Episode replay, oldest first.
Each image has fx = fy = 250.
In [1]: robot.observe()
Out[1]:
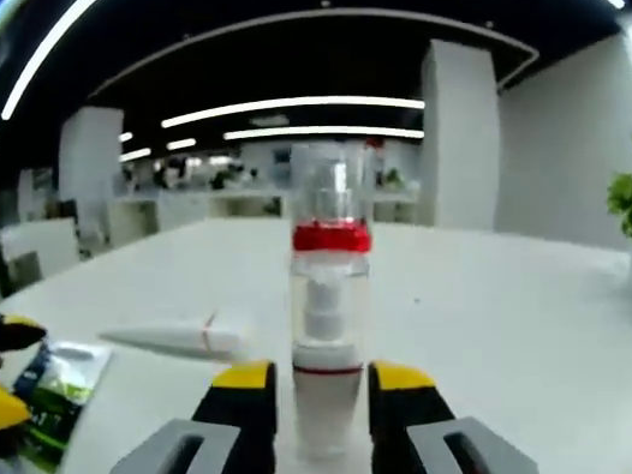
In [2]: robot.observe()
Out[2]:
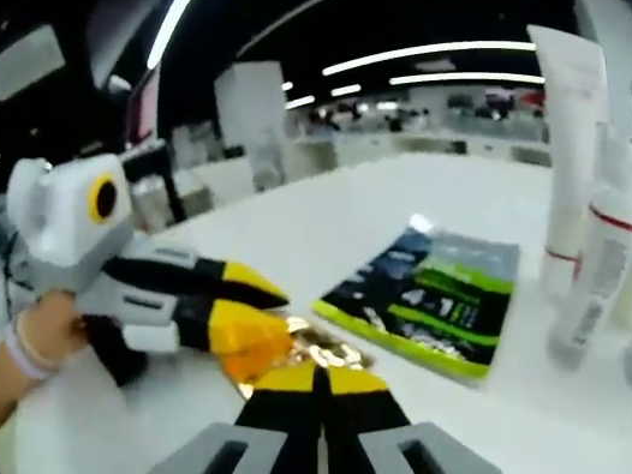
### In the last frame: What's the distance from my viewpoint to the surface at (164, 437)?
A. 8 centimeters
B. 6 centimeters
A. 8 centimeters

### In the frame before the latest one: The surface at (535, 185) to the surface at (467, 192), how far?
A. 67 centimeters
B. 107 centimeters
B. 107 centimeters

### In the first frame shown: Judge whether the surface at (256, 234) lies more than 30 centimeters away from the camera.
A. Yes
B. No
A. Yes

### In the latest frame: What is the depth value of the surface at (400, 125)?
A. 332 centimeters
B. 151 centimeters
A. 332 centimeters

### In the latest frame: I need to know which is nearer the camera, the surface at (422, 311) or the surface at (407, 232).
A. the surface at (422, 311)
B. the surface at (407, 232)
A. the surface at (422, 311)

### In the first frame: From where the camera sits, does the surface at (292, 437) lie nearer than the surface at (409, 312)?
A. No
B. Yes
B. Yes

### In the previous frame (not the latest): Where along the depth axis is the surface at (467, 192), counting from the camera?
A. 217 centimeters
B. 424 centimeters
A. 217 centimeters

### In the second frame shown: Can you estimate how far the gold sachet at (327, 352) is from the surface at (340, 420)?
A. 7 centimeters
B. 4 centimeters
A. 7 centimeters

